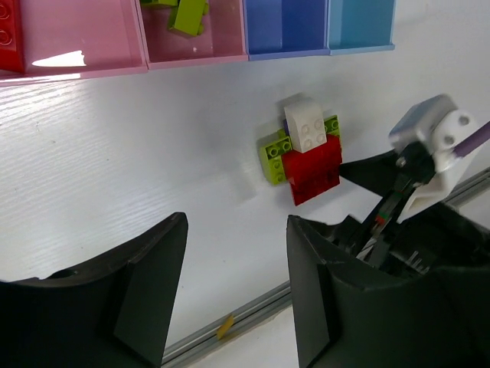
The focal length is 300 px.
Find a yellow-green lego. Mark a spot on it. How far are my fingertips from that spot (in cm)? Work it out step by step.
Where the fingertips would meet: at (232, 220), depth ≈ 14.9 cm
Yellow-green lego: at (271, 152), depth ≈ 33.3 cm
Ahead = object depth − fingertip depth = 33.3 − 14.9 = 18.4 cm
Right of the fingertips ≈ 3.5 cm
Down from the fingertips ≈ -5.4 cm
Straight-line distance = √(ahead² + right² + down²) = √(18.4² + 3.5² + (-5.4)²) = 19.5 cm
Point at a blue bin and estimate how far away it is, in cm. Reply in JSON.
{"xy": [360, 23], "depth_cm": 30.1}
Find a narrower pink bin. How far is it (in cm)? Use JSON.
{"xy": [222, 41], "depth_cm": 25.7}
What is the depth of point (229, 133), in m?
0.321
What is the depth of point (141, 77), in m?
0.268
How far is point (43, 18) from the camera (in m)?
0.225
